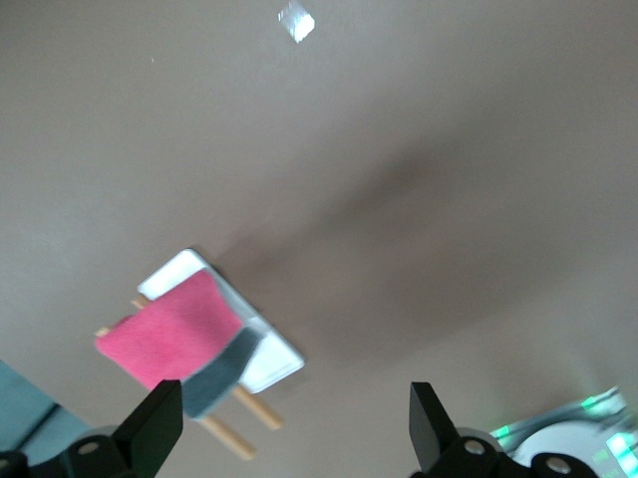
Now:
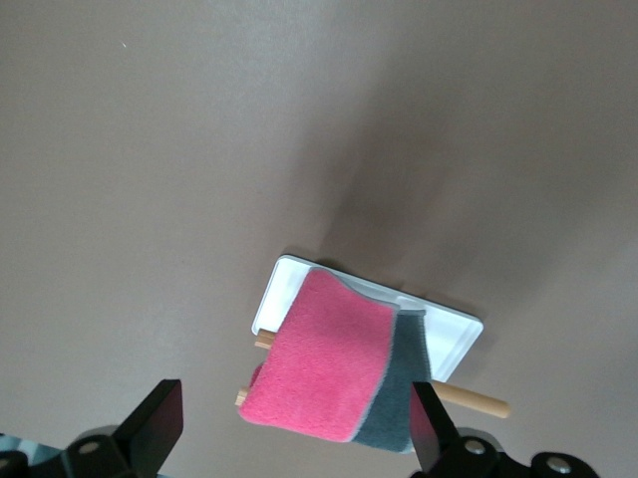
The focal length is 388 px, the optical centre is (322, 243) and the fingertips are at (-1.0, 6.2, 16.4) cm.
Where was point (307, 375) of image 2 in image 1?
[155, 339]
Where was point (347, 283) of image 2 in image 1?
[222, 291]
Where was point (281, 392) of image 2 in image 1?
[132, 341]
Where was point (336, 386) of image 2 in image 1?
[171, 355]
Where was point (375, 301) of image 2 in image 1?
[233, 313]
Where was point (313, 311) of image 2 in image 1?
[185, 299]
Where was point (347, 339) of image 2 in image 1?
[197, 328]
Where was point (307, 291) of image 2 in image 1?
[189, 283]
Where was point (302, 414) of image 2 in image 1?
[138, 362]
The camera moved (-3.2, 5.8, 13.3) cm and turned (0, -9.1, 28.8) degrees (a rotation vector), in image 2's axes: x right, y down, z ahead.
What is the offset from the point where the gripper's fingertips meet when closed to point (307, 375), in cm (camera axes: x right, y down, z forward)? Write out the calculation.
Same point in image 1: (155, 339)
Lens distortion: small, but the parallax is too slight for a reliable depth
Depth ~ 31.1 cm
Right of the camera = (x - centre x) * depth / focal length = (307 - 322) * 31.1 / 388 = -1.2 cm
Down from the camera = (y - centre y) * depth / focal length = (375 - 243) * 31.1 / 388 = 10.6 cm
From the fingertips = (right, down, depth) - fingertips = (-1.2, 10.6, 31.1) - (-1.0, 6.2, 16.4) = (-0.2, 4.4, 14.7) cm
Between the fingers? no
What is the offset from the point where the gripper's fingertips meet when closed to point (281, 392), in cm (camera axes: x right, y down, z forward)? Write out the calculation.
Same point in image 1: (132, 341)
Lens distortion: small, but the parallax is too slight for a reliable depth
Depth ~ 30.6 cm
Right of the camera ~ -3.2 cm
Down from the camera ~ 11.9 cm
From the fingertips = (right, down, depth) - fingertips = (-3.2, 11.9, 30.6) - (-1.0, 6.2, 16.4) = (-2.2, 5.7, 14.2) cm
Between the fingers? no
